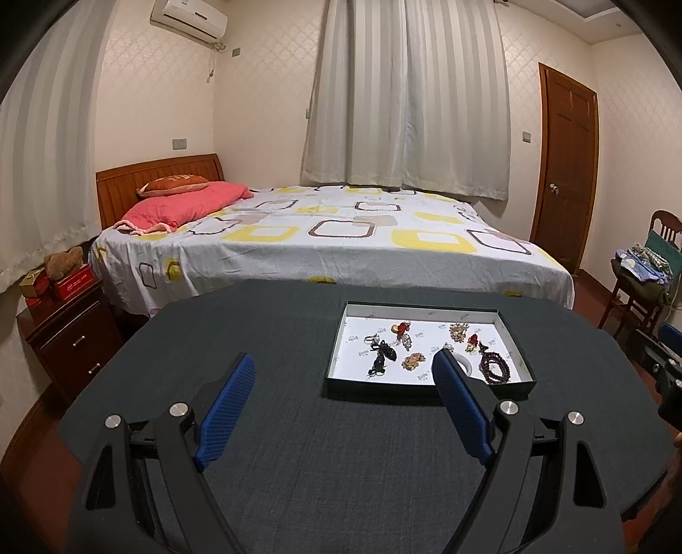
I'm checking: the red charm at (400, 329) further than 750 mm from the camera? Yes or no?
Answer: no
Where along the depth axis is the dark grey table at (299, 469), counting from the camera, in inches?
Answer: 9.7 in
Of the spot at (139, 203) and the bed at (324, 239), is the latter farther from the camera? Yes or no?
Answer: no
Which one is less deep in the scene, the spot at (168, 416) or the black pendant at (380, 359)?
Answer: the spot at (168, 416)
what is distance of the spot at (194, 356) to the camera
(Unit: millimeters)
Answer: 409 mm
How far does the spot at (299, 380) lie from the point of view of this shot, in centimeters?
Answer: 37.8 cm
